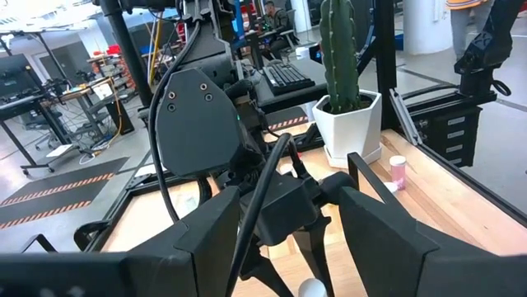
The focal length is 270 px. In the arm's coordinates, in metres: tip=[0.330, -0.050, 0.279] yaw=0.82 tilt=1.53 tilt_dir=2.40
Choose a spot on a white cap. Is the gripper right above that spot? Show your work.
White cap: at (398, 160)
Spot straight below the gripper: below the image
Error right in the image: about 0.191 m
Error up in the image: about 0.346 m
Image right, in the arm's axes = (cos(yaw), sin(yaw)) = (cos(0.82), sin(0.82)) = (0.682, 0.731)
Image up, in the arm's axes = (-sin(yaw), cos(yaw)) = (-0.731, 0.682)
Move = error right * image right + error up * image up = 0.191 * (0.682, 0.731) + 0.346 * (-0.731, 0.682) = (-0.123, 0.376) m
Target = tip + move = (0.330, -0.050) + (-0.123, 0.376) = (0.207, 0.326) m
Distance to move = sqrt((-0.123)^2 + 0.376^2) = 0.396 m
Lined up (within 0.02 m)? 0.396 >= 0.02, so no
